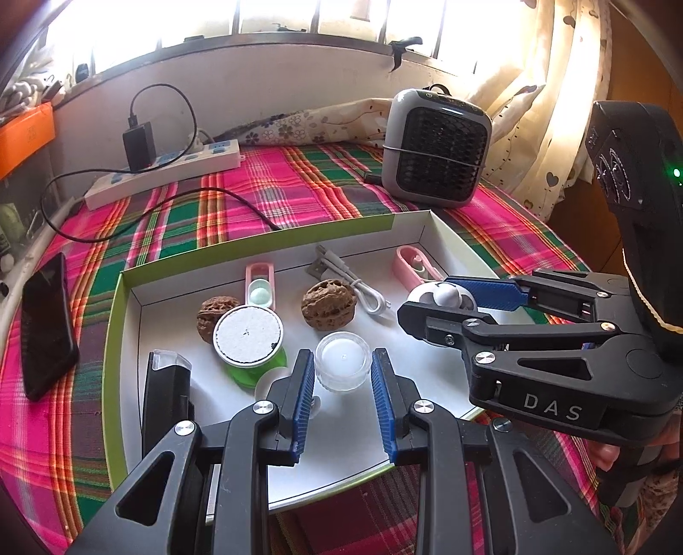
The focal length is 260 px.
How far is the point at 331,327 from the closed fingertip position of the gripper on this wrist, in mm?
24

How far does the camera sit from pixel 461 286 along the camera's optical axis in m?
0.157

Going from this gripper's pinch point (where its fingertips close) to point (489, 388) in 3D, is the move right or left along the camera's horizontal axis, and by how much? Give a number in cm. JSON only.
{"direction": "right", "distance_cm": 4.7}

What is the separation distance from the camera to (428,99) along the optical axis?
0.659ft

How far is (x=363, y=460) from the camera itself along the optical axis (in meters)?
0.109

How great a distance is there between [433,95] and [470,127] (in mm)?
51

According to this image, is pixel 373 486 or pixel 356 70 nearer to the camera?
pixel 373 486

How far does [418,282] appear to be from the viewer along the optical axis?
6.87 inches

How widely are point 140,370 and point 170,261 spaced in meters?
0.070

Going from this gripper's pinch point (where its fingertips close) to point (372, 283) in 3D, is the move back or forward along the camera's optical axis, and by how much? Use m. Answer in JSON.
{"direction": "forward", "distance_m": 0.057}

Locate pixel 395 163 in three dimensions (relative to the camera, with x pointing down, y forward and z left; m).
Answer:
(-0.134, 0.252, -0.057)

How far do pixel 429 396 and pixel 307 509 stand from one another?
0.090 meters

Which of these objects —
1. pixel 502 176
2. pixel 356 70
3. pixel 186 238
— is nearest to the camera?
pixel 186 238

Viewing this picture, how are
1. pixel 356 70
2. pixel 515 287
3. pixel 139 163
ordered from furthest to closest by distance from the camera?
pixel 356 70 → pixel 139 163 → pixel 515 287

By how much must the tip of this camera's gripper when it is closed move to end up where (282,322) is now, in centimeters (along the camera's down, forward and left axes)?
(-1.5, 2.7, 3.6)

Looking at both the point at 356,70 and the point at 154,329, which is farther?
the point at 356,70

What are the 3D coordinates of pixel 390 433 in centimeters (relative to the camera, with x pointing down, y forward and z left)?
(4.4, 7.1, -1.5)

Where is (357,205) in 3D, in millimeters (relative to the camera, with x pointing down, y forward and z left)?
(-90, 267, -16)

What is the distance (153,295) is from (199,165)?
0.233 metres

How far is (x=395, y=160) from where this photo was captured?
0.819ft

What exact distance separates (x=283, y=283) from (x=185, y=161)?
10.34 inches

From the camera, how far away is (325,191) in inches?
11.06

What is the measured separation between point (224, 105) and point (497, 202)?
1.596 feet

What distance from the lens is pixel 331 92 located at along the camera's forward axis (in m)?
0.390

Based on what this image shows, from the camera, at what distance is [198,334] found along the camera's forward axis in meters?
0.144

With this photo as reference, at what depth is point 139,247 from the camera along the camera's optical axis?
0.193 m
